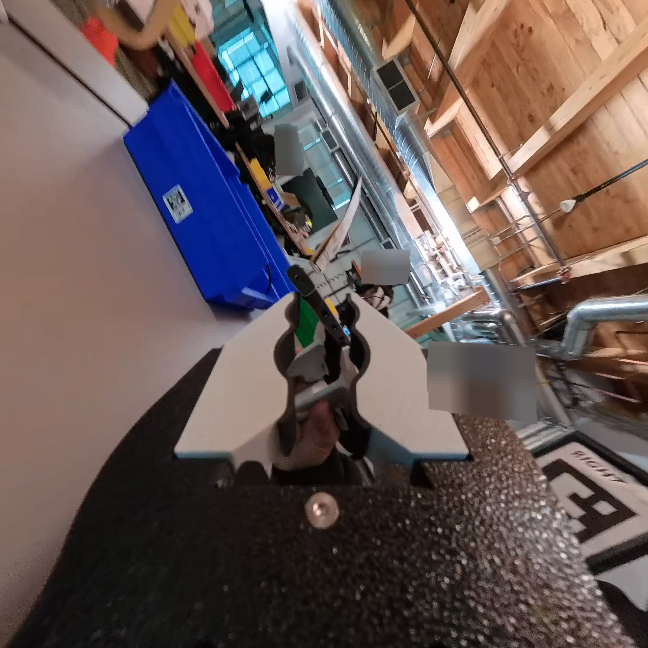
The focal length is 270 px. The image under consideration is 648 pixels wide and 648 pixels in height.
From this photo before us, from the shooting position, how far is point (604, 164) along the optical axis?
94.58 inches

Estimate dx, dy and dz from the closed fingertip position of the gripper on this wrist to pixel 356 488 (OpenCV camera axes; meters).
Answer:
(0.006, 0.047, -0.099)

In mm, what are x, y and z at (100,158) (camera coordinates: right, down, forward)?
(-253, -188, 308)

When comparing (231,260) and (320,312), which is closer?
(320,312)

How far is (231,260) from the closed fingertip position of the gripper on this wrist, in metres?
0.241

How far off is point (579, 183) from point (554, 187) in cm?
27.5

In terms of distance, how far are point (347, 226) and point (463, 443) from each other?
1.461 m

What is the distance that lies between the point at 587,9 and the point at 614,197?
1.445 meters

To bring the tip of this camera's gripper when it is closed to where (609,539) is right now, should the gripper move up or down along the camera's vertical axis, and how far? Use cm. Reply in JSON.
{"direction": "down", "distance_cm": 35.2}

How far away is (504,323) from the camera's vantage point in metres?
3.382

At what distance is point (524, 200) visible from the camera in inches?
102.46

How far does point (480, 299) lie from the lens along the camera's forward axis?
398.6cm

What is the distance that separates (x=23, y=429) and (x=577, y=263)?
374.4 cm

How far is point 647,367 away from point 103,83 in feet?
12.763

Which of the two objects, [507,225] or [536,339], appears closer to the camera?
[536,339]

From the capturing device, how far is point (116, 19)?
11.22 inches

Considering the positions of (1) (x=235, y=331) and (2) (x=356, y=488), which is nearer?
(2) (x=356, y=488)

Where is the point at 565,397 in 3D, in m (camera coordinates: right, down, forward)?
(3.249, 0.991, 3.653)

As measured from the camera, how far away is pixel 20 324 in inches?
5.89

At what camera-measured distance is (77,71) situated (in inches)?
14.09

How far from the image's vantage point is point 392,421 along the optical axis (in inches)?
2.78

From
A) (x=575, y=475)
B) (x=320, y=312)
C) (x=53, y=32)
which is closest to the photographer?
(x=320, y=312)

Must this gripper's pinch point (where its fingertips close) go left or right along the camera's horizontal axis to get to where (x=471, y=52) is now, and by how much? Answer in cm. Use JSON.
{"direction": "right", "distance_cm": 150.8}

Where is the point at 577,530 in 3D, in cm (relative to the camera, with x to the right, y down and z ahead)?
(42.8, 34.8, 46.0)

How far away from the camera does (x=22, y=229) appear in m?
0.178

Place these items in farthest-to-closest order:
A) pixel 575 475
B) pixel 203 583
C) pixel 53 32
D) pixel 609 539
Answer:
pixel 575 475, pixel 609 539, pixel 53 32, pixel 203 583

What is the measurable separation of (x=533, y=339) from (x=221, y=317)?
4131 mm
